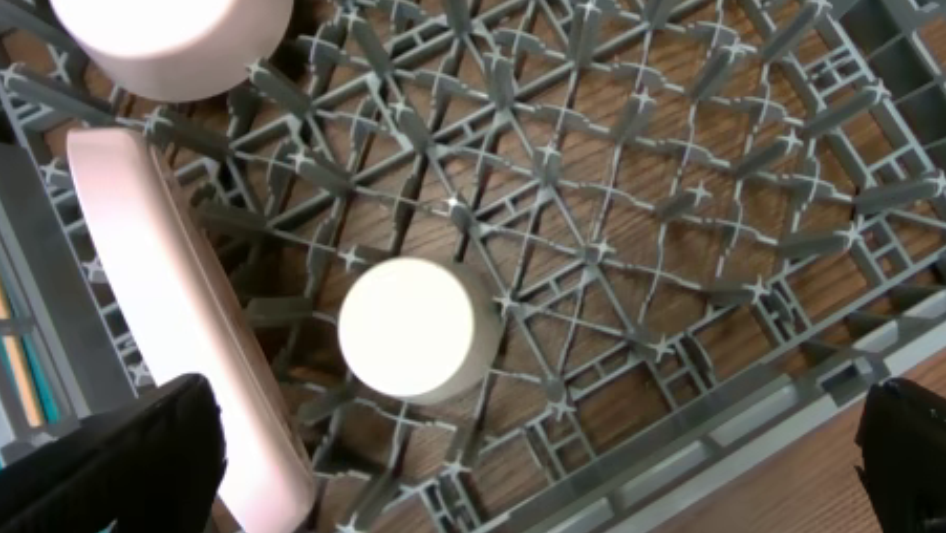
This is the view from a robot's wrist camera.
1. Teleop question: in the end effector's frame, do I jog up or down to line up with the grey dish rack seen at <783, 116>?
Down.
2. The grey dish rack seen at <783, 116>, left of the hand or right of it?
Right.
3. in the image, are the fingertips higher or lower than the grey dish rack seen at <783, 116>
Lower.
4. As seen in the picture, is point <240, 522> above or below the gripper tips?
Below.
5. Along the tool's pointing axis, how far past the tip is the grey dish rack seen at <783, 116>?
30.9cm.
